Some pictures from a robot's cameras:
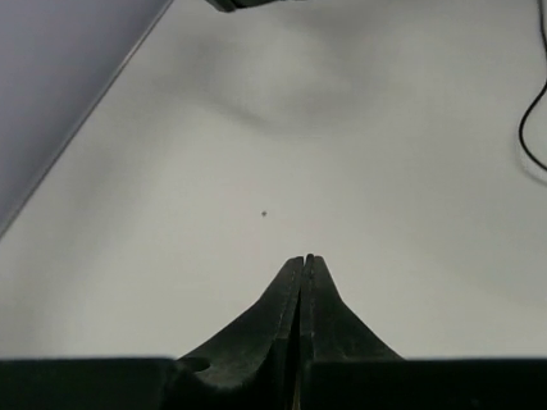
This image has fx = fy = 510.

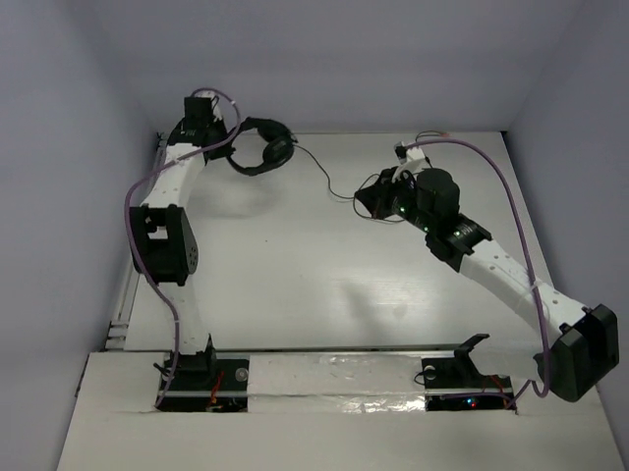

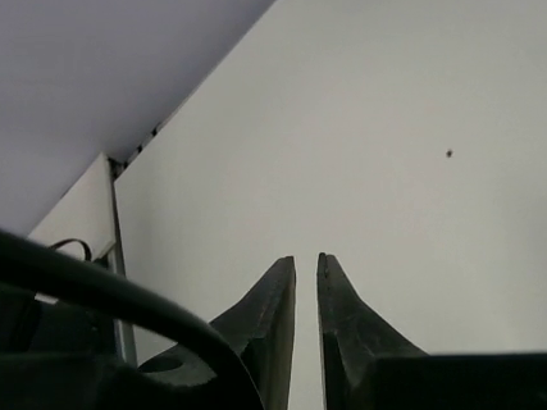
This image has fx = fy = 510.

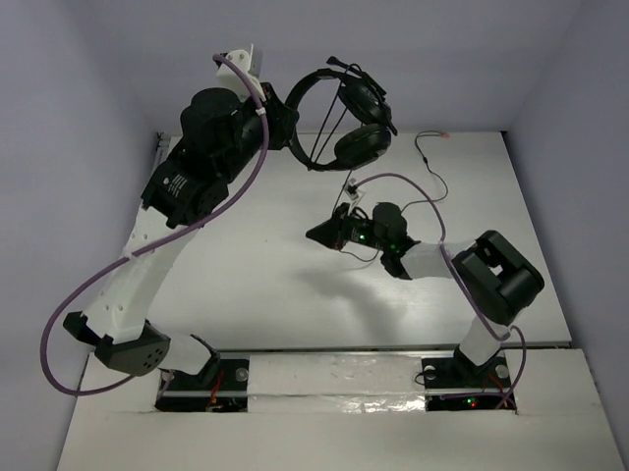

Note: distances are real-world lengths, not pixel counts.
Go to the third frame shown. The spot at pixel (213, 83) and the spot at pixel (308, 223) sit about 0.275 m from each other.
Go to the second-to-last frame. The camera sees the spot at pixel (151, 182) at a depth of 0.564 m.
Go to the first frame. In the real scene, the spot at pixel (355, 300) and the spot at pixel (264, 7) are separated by 0.392 m, point to point.
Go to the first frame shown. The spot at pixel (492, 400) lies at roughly 0.031 m from the camera.
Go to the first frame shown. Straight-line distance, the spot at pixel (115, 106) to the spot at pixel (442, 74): 0.425 m.
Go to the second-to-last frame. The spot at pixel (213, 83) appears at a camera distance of 0.572 m.
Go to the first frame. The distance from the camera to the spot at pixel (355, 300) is 0.411 m.
